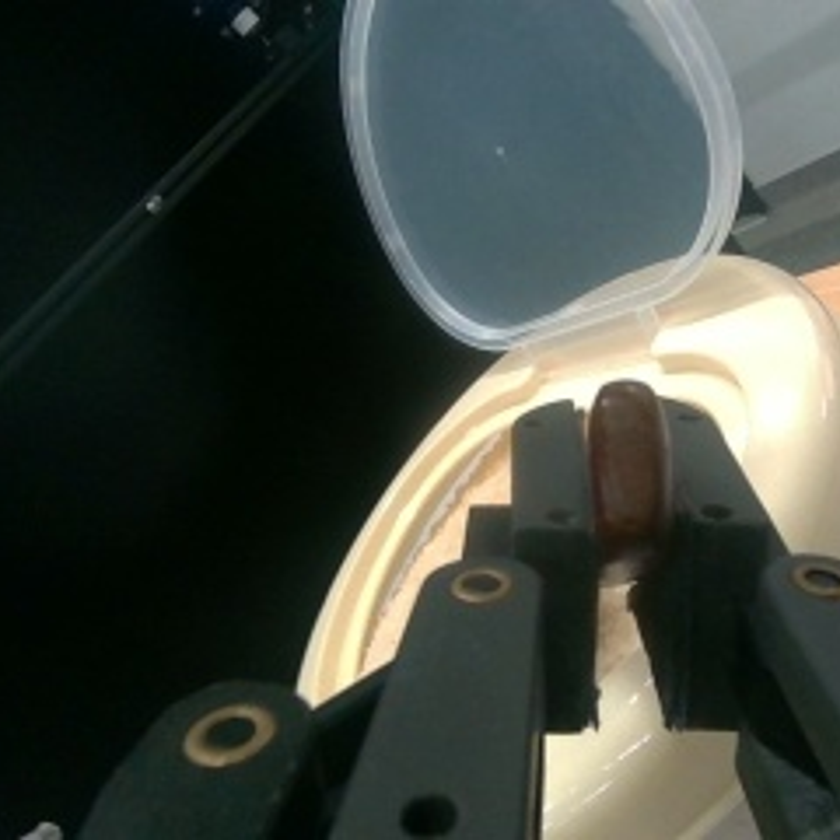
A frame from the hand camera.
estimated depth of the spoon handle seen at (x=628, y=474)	9 centimeters
